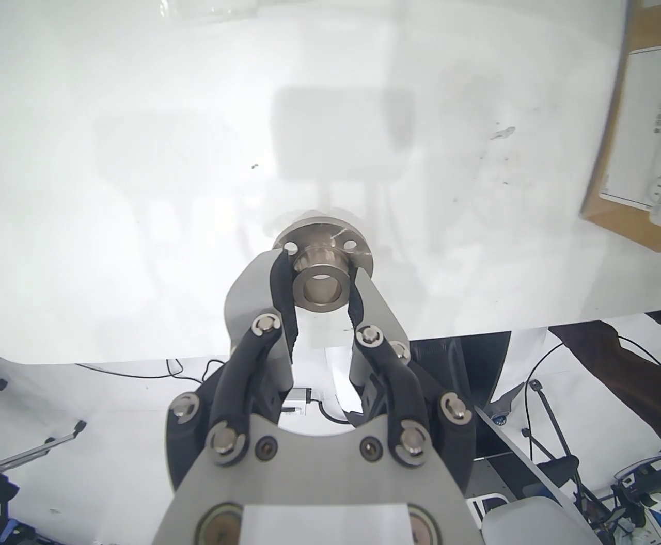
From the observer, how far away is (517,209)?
147 millimetres

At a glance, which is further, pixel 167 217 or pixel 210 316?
pixel 210 316

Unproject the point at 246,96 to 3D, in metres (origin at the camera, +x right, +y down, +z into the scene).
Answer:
(-0.036, -0.085, 0.113)

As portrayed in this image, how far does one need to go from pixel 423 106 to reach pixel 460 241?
0.083m

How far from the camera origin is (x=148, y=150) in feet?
0.404

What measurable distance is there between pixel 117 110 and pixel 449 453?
19.3 cm

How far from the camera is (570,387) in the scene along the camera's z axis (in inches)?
53.37

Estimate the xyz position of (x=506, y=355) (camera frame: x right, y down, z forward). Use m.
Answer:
(0.474, 0.206, 0.614)

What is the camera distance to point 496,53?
0.106 m

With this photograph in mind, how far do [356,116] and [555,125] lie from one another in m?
0.110

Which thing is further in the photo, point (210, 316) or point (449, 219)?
point (210, 316)

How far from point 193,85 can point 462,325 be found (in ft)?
0.764

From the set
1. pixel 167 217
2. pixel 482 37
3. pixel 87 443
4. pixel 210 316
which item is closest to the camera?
pixel 482 37

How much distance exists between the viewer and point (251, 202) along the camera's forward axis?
14.0 cm

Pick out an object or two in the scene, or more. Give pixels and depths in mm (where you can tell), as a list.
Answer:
- metal flanged bushing (321, 268): 119 mm
- box (620, 155)

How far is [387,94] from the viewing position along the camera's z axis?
0.115 meters

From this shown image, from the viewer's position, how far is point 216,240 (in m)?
0.151

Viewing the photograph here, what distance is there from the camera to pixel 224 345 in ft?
0.649
